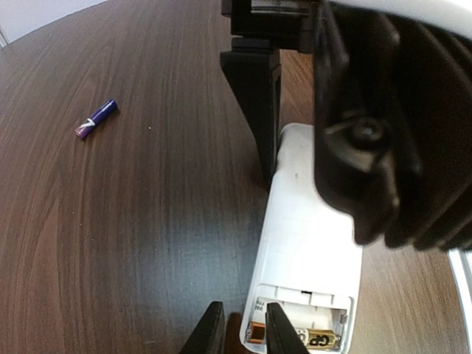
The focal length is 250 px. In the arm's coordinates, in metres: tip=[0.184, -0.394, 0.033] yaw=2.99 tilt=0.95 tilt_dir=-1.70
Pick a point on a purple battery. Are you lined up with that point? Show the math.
Purple battery: pixel (110, 106)
Where the gripper would land, going straight down: (246, 313)
Error right in the image ≈ -0.115 m
Error up in the image ≈ 0.149 m
Image right, in the arm's axes = (cos(yaw), sin(yaw)) = (cos(2.99), sin(2.99)) = (-0.989, 0.151)
Image up, in the arm's axes = (-sin(yaw), cos(yaw)) = (-0.151, -0.989)
Move = error right × image right + error up × image up = -0.115 × (-0.989, 0.151) + 0.149 × (-0.151, -0.989) = (0.091, -0.165) m
Target = tip + move = (0.184, -0.394) + (0.091, -0.165) = (0.275, -0.559) m
Length of the move = √(0.091² + (-0.165)²) = 0.188 m
Lined up (within 0.02 m)? 0.188 ≥ 0.02, so no
